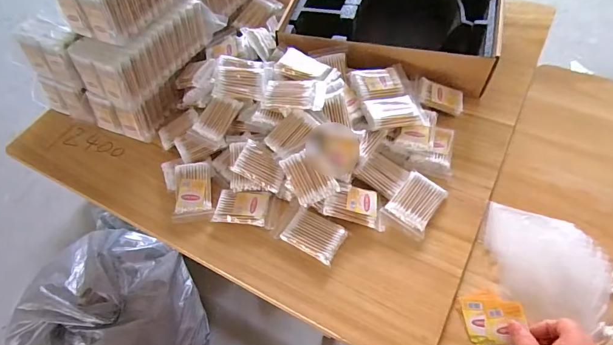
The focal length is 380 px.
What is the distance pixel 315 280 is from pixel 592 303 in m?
0.317

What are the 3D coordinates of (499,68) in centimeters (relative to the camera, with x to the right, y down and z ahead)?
(34.2, -18.4, 73.7)

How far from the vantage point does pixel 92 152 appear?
679mm

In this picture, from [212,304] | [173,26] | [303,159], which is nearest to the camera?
[303,159]

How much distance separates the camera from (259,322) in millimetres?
980

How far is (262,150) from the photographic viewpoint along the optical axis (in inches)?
22.44

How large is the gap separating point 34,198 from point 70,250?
479 millimetres

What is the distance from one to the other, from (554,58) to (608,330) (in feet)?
5.128

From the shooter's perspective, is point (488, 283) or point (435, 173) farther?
point (435, 173)

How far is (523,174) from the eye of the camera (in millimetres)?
601

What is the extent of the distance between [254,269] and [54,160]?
44.0 cm

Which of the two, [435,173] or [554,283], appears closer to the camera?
[554,283]

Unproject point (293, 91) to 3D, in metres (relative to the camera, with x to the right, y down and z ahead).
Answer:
(-0.023, -0.122, 0.587)

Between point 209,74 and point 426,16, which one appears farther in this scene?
point 426,16

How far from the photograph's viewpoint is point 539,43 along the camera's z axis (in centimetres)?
77.4

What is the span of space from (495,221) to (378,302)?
198 mm

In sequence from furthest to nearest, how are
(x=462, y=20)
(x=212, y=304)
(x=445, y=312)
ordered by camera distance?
(x=212, y=304)
(x=462, y=20)
(x=445, y=312)

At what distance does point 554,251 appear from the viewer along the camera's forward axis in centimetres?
50.4

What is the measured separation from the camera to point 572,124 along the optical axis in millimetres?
668

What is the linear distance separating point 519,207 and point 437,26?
417 mm

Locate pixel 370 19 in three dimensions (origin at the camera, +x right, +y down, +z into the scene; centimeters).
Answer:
(12.6, -31.3, 82.0)

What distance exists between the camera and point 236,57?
659 millimetres

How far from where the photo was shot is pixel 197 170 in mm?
570
